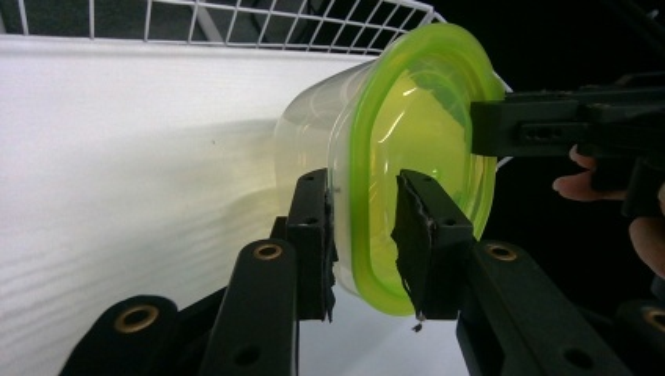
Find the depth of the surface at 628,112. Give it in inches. 4.8
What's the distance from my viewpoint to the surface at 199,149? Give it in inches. 15.4
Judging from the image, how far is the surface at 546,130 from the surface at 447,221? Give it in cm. 10.0
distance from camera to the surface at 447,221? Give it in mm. 78
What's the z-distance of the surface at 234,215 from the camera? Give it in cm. 36.4
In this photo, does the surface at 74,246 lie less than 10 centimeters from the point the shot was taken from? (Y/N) N
